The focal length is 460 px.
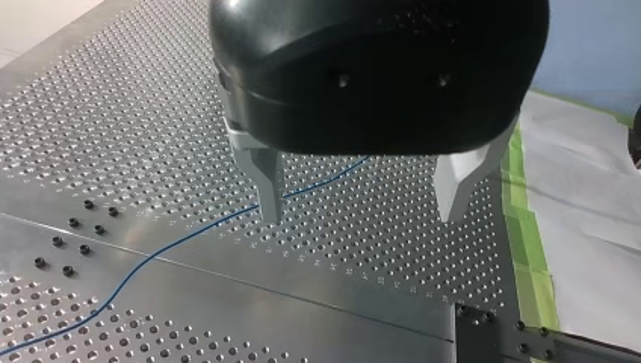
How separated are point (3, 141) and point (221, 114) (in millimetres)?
288

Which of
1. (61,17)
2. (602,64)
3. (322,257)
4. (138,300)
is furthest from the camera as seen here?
(61,17)

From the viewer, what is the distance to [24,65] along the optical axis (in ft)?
2.33

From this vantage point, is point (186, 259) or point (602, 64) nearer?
point (186, 259)

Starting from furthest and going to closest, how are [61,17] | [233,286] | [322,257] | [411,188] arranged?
[61,17]
[411,188]
[322,257]
[233,286]

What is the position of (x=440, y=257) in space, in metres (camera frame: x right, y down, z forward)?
(0.150, 0.081, 0.599)

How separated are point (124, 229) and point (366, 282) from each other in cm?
28.7

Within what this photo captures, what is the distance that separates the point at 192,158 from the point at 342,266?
0.855ft

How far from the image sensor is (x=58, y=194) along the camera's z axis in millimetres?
545

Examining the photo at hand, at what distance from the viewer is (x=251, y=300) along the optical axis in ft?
1.63

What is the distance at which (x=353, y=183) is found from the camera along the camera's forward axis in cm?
66.9

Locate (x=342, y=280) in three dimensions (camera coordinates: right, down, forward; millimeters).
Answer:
(20, 100, 540)

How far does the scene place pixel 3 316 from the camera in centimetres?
43.0

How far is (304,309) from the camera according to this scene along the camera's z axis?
0.50 meters

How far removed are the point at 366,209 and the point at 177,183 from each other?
255 millimetres

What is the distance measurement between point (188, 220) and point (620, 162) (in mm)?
817

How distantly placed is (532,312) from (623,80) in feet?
2.73

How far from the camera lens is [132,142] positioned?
2.082 feet

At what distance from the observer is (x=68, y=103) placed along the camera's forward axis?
66.7cm

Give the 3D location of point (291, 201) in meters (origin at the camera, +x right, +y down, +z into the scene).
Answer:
(-0.047, 0.008, 0.615)

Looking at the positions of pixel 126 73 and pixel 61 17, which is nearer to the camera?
pixel 126 73

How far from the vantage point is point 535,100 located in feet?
3.25

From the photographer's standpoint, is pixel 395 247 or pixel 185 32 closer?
pixel 395 247
